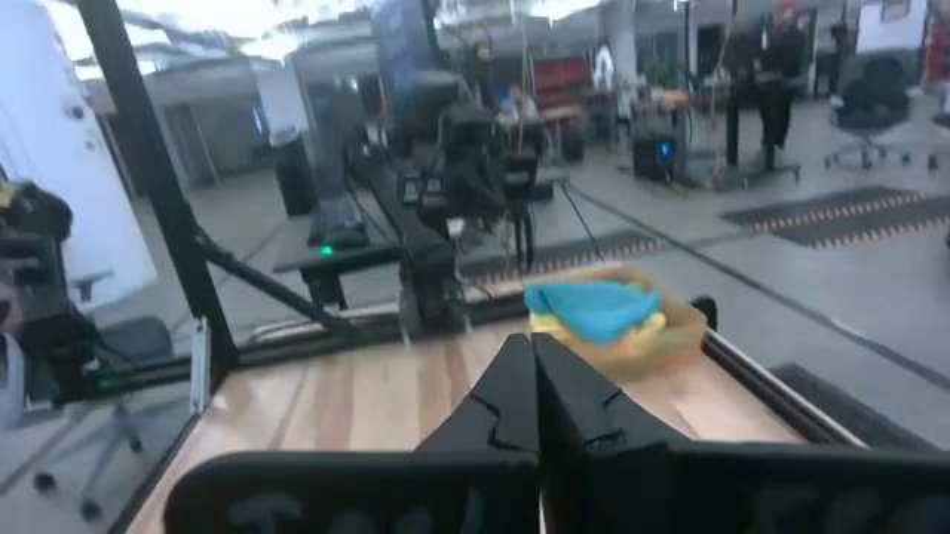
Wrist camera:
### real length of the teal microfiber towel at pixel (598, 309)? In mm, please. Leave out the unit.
170

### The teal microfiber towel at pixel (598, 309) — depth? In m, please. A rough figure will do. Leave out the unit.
0.65

